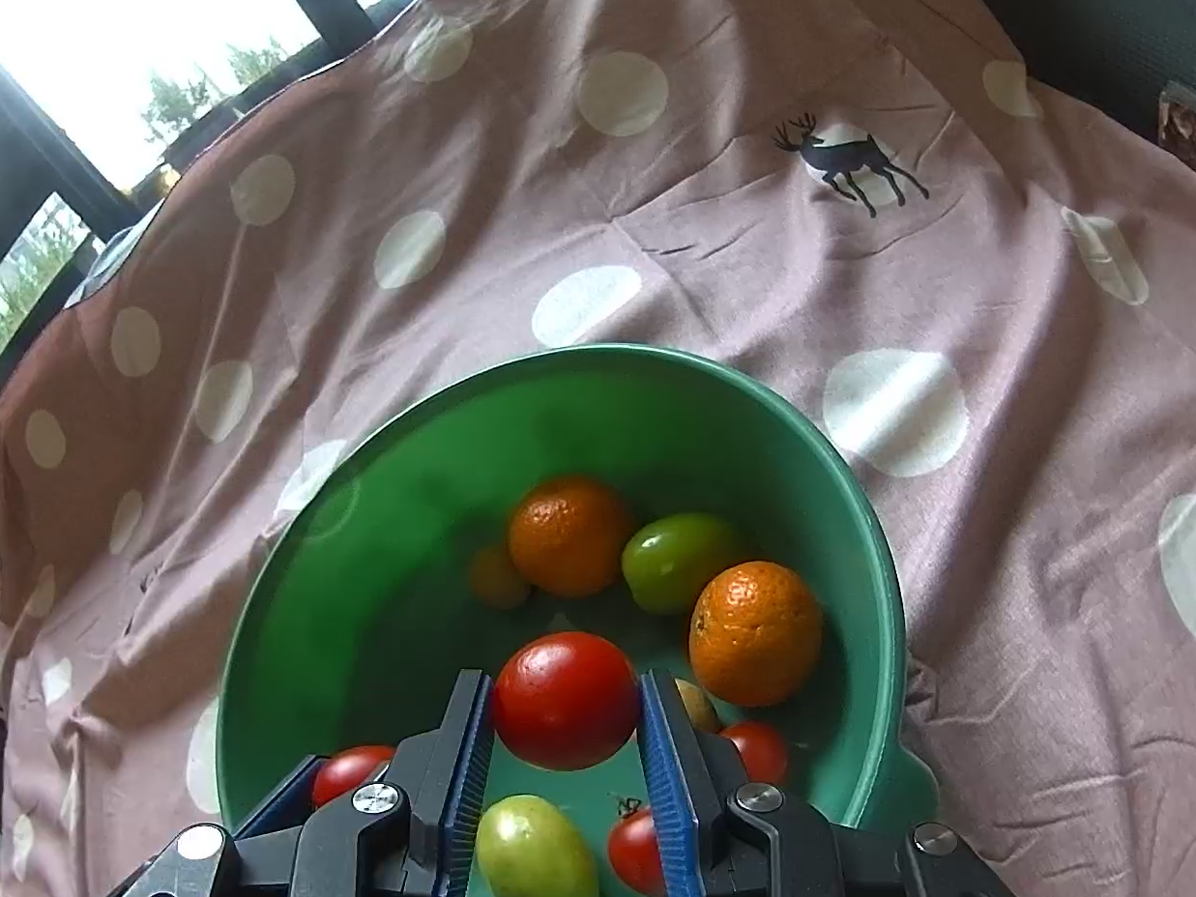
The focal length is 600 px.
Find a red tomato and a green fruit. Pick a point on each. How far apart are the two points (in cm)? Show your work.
Red tomato: at (567, 697), depth ≈ 11.3 cm
Green fruit: at (534, 858), depth ≈ 15.3 cm
Gap in the image plane ≈ 6.2 cm
Depth gap = 15.3 − 11.3 = 4.0 cm
Distance = √(gap in the image plane² + depth gap²) = √(6.2² + 4.0²) = 7.4 cm
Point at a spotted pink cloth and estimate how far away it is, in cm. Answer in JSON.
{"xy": [1055, 343], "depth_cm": 18.4}
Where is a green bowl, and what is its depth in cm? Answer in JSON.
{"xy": [357, 631], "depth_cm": 23.1}
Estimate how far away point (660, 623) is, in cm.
21.0
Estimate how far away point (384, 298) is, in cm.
40.6
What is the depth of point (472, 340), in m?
0.351
